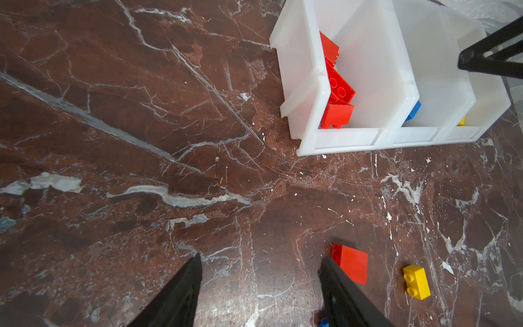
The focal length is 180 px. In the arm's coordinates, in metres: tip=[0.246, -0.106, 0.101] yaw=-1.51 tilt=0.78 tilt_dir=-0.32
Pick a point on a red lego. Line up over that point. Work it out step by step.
Red lego: pixel (336, 115)
Spot straight below the gripper: (225, 241)
Gap right in the picture: about 0.096 m
Gap up in the picture: about 0.113 m
Picture right, in the arm's axes = (cos(yaw), sin(yaw)) = (cos(-1.51), sin(-1.51)) = (0.061, -0.998)
Picture up, in the arm's axes = (-sin(yaw), cos(yaw)) = (0.998, 0.061)
Move = gap right * picture right + gap up * picture up = 0.096 * (0.061, -0.998) + 0.113 * (0.998, 0.061) = (0.119, -0.089) m
Goal = tip + move = (0.246, -0.106) + (0.119, -0.089) = (0.365, -0.195) m
Length of the move = sqrt(0.119^2 + (-0.089)^2) = 0.149 m
Lined up before moving (within 0.02 m)? 0.149 >= 0.02, so no
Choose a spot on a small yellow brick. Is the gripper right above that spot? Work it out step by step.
Small yellow brick: pixel (414, 276)
Spot straight below the gripper: (225, 241)
Gap right in the picture: about 0.242 m
Gap up in the picture: about -0.052 m
Picture right, in the arm's axes = (cos(yaw), sin(yaw)) = (cos(-1.51), sin(-1.51)) = (0.061, -0.998)
Picture up, in the arm's axes = (-sin(yaw), cos(yaw)) = (0.998, 0.061)
Move = gap right * picture right + gap up * picture up = 0.242 * (0.061, -0.998) + (-0.052) * (0.998, 0.061) = (-0.037, -0.245) m
Goal = tip + move = (0.246, -0.106) + (-0.037, -0.245) = (0.209, -0.351) m
Length of the move = sqrt((-0.037)^2 + (-0.245)^2) = 0.248 m
Lined up (within 0.02 m)? 0.248 >= 0.02, so no
